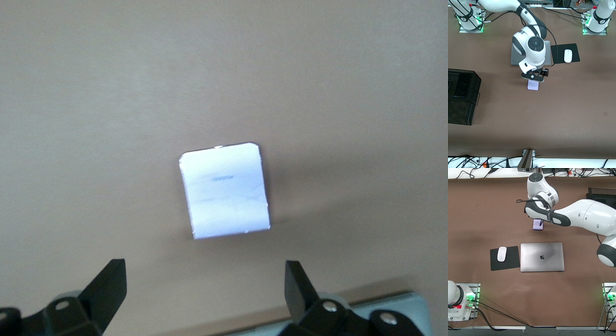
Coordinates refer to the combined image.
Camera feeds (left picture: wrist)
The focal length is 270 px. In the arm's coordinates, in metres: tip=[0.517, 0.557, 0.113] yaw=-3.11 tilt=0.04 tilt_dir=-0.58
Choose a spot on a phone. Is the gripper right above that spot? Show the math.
Phone: at (225, 189)
Where the gripper would land: (217, 217)
Gap right in the picture ≈ 0.008 m
Gap up in the picture ≈ 0.030 m
Picture right, in the arm's axes = (cos(yaw), sin(yaw)) = (cos(-3.11), sin(-3.11)) = (-1.000, -0.032)
Picture up, in the arm's axes = (-sin(yaw), cos(yaw)) = (0.032, -1.000)
Move = gap right × picture right + gap up × picture up = 0.008 × (-1.000, -0.032) + 0.030 × (0.032, -1.000) = (-0.007, -0.030) m
Target = tip + move = (0.517, 0.557) + (-0.007, -0.030) = (0.510, 0.527) m
Length of the move = √((-0.007)² + (-0.030)²) = 0.031 m
Lined up (within 0.02 m)? 0.031 ≥ 0.02, so no
